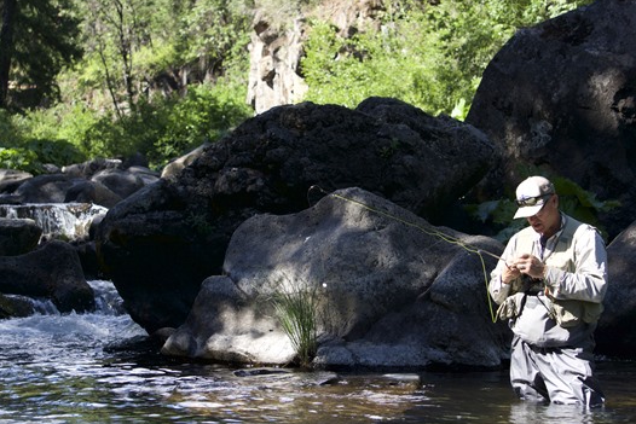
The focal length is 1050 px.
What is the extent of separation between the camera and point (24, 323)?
13249mm

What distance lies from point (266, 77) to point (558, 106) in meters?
29.5

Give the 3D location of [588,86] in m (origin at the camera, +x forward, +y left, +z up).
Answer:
(14.44, -3.69, 1.72)

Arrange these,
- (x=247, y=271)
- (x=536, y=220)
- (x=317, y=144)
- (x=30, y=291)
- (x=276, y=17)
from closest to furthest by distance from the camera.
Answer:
(x=536, y=220) → (x=247, y=271) → (x=317, y=144) → (x=30, y=291) → (x=276, y=17)

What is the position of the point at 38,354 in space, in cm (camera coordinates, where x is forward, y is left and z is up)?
(1098, 295, -150)

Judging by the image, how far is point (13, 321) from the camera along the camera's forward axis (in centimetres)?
1331

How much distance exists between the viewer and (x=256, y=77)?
44.5 m

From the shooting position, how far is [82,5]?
52.9m

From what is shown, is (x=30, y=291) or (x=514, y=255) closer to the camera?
(x=514, y=255)

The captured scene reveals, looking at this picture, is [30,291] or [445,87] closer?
[30,291]

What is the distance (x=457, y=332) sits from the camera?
359 inches

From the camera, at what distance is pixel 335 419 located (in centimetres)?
681

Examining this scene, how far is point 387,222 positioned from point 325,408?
3.02 metres

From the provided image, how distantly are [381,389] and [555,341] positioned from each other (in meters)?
1.92

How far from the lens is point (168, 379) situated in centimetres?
875

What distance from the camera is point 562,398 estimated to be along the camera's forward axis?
21.8 feet

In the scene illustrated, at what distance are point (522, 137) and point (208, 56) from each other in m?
43.3

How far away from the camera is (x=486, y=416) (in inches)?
272

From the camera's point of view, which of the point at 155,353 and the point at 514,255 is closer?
the point at 514,255

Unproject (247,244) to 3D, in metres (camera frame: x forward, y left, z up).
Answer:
(10.29, 0.70, -0.32)

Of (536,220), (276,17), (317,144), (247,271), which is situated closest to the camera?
(536,220)

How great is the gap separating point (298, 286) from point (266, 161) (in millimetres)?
2726

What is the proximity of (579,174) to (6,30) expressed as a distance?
94.6ft
